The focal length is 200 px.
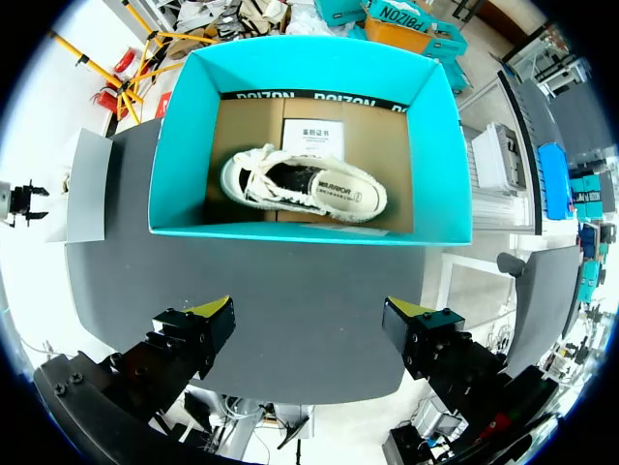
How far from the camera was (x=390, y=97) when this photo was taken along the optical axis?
0.994 ft

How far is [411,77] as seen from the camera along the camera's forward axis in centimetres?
24.3

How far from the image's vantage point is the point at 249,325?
35.0 cm

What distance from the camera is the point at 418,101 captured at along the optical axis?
28.6cm

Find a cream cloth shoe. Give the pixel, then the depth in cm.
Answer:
(304,185), 25.9 cm

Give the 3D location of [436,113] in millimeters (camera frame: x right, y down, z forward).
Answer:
(202, -186, 242)

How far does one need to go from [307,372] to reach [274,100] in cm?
55.6

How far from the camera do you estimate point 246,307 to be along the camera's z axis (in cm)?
34.9

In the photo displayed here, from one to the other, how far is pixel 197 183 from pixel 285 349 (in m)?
0.348

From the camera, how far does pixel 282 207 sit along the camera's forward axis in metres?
0.282

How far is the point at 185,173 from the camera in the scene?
0.264 metres

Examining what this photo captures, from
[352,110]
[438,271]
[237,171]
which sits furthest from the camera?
[438,271]

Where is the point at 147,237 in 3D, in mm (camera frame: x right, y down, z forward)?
(-360, 17, 346)

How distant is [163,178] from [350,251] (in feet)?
1.026

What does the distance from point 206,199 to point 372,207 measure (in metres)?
0.292

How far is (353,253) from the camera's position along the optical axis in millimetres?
348

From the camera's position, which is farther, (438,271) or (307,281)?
(438,271)

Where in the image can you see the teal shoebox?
[300,230]

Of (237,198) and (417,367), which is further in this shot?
(237,198)
